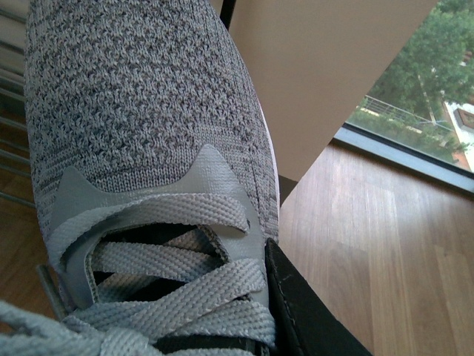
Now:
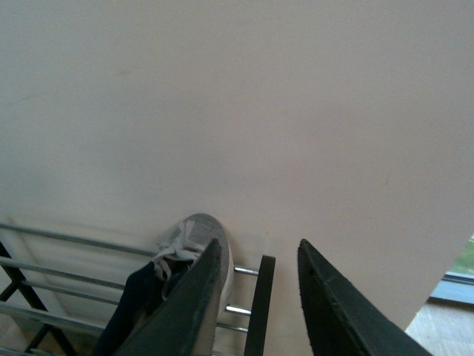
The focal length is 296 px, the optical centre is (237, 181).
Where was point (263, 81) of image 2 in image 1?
out of view
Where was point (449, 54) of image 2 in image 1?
out of view
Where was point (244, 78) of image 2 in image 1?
out of view
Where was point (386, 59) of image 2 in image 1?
out of view
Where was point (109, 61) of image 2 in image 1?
out of view
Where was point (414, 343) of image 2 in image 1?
on the gripper
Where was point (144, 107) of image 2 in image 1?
out of view
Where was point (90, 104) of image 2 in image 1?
out of view
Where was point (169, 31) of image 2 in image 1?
out of view
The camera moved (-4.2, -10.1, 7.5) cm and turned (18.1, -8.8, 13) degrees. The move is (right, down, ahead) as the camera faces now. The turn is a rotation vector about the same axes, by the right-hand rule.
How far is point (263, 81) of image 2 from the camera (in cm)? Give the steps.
Same point in image 1: out of view, so can't triangulate
Depth by eye ≈ 30.5 cm
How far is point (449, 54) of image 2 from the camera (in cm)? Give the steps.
Same point in image 1: out of view, so can't triangulate
Depth by eye ≈ 26.3 cm
